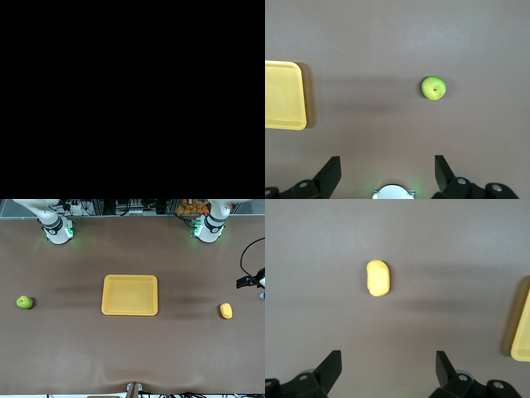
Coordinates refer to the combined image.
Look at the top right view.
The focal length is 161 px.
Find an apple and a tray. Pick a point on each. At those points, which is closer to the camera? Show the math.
Apple: at (433, 88), depth: about 52.6 cm
Tray: at (283, 95), depth: about 62.3 cm
Comparison: 52.6 < 62.3
Closer: apple
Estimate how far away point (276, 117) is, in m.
0.650
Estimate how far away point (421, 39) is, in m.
0.547
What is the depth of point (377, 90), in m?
0.603
